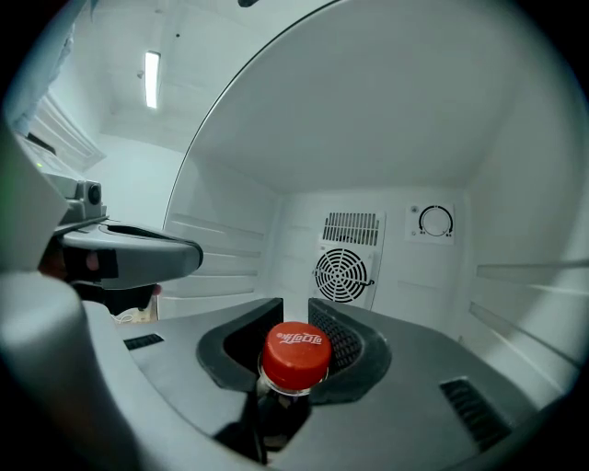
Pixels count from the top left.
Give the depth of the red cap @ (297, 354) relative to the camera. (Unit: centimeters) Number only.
6.0
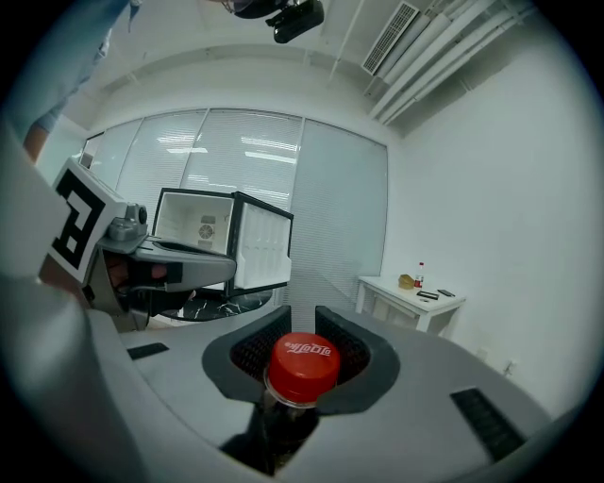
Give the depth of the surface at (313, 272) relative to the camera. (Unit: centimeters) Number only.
129.2
